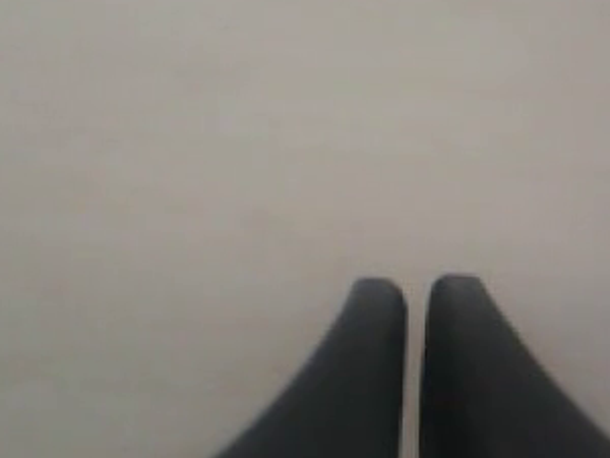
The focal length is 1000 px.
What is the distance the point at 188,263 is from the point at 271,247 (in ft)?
0.11

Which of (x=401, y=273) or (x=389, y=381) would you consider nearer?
(x=389, y=381)

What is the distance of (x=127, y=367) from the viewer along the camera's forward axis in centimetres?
37.6

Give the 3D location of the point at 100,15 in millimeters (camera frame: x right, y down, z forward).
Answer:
(-116, -122, 581)

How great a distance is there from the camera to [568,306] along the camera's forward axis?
0.40 m

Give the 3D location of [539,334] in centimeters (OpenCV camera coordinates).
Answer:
(9.2, 4.2, 39.0)

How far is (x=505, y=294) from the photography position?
1.335 feet

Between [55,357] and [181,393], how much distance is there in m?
0.05

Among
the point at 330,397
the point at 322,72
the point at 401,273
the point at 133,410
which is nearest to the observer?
the point at 330,397

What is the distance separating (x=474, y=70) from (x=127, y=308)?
247mm

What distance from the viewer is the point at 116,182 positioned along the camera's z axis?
18.10 inches

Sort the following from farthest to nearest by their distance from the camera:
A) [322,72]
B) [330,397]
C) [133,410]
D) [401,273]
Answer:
[322,72]
[401,273]
[133,410]
[330,397]

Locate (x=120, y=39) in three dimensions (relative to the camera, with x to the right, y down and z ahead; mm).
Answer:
(-101, -104, 559)

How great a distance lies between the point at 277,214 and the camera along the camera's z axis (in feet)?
1.45

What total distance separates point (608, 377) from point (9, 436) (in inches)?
8.28

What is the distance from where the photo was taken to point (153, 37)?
1.844 feet

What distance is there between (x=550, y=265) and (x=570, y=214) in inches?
1.51

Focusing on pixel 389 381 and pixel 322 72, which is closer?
pixel 389 381

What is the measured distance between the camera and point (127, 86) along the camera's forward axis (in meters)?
0.52

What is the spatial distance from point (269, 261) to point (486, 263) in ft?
0.30

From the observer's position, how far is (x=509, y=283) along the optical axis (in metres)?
0.41

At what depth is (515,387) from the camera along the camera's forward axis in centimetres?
8.9

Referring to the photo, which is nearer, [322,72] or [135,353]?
[135,353]
